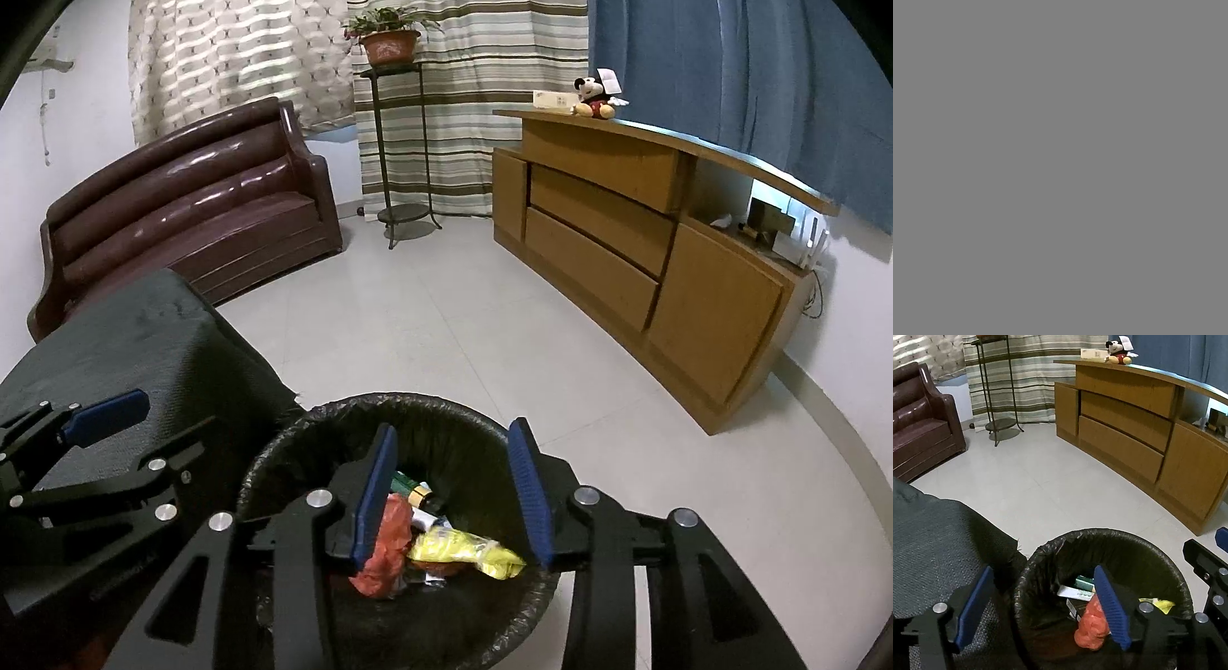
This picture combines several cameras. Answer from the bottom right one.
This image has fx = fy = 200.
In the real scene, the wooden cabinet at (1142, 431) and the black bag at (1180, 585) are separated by 86.6 cm, point to point.
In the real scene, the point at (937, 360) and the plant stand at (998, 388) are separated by 74.3 cm, point to point.
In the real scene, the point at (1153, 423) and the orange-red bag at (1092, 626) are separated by 90.4 cm, point to point.
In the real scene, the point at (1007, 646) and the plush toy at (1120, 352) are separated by 134.7 cm, point to point.
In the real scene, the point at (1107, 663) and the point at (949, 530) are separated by 24.3 cm, point to point.
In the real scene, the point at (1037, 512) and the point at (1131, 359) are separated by 102.2 cm, point to point.
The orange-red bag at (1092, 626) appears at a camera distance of 22.6 cm.
